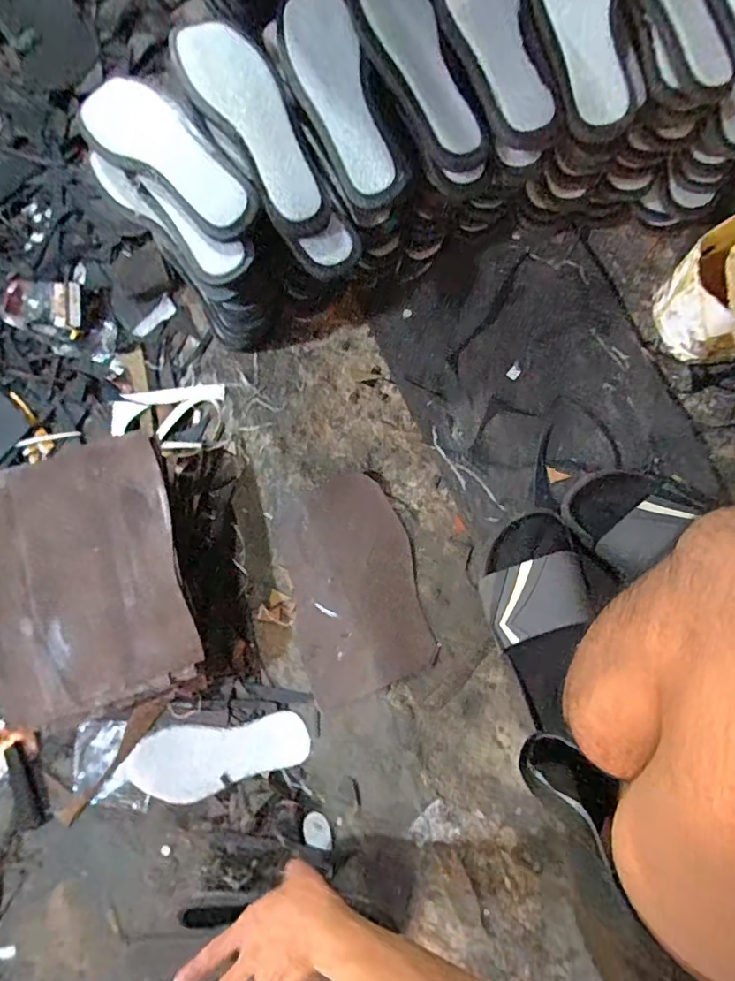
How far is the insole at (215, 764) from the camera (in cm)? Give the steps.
Edges: (128, 782), (305, 724)
Real span ≈ 23.0 cm
Span in the image = √((305 - 128)² + (782 - 724)²) = 186 px
Focal length ≈ 500 px
Depth = focal length × real span / span in the image = 500 × 23.0 / 186 = 61.8 cm
